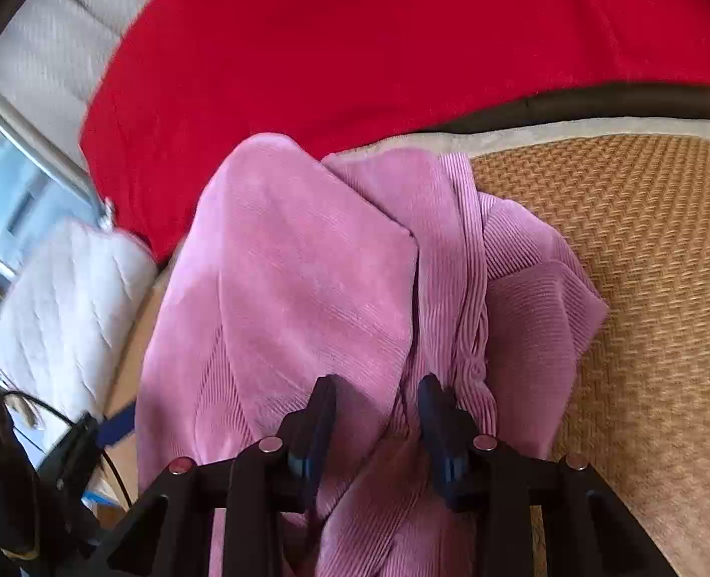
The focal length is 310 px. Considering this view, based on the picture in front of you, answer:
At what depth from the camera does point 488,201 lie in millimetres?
143

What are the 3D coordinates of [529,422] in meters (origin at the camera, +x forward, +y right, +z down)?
(0.095, 0.065, 0.050)

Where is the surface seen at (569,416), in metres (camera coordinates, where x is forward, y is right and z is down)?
(0.097, 0.088, 0.052)

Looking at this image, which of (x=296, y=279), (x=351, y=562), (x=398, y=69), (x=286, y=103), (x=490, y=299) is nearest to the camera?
(x=351, y=562)

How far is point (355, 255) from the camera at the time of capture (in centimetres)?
15.4

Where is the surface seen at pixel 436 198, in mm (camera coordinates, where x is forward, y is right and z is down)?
(149, 41, -46)

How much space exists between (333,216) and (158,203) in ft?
1.668

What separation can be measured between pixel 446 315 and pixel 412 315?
0.050 ft

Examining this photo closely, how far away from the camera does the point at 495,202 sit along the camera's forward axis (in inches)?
5.57

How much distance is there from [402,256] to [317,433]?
0.089 m

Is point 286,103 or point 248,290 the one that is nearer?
point 248,290

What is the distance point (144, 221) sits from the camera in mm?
534

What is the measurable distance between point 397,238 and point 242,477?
12.2cm

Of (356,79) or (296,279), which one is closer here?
(296,279)

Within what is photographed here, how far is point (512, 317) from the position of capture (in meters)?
0.117

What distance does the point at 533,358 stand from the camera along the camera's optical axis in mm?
106

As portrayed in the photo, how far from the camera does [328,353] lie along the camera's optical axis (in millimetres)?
136

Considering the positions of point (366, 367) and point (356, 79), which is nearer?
point (366, 367)

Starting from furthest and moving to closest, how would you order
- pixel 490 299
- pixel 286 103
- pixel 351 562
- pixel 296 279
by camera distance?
pixel 286 103 → pixel 296 279 → pixel 490 299 → pixel 351 562

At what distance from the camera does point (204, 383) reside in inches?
6.17

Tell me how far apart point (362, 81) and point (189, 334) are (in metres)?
0.278

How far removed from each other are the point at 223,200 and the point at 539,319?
7.35 inches

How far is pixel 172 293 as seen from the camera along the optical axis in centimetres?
18.9
